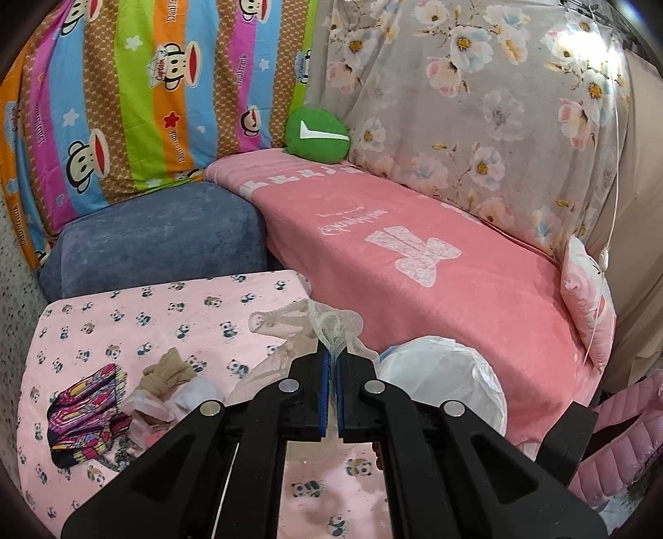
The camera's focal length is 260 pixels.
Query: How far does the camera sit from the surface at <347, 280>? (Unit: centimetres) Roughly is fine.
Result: Around 63 cm.
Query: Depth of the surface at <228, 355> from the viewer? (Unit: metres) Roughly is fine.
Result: The camera is 0.37 m from the surface at <228, 355>.
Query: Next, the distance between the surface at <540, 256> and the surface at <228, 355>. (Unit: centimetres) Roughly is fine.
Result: 114 cm
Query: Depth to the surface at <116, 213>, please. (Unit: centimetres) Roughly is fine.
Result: Somewhere near 66 cm.
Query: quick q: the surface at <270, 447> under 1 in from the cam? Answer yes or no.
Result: no
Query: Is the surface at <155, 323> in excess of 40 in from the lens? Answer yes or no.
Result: no
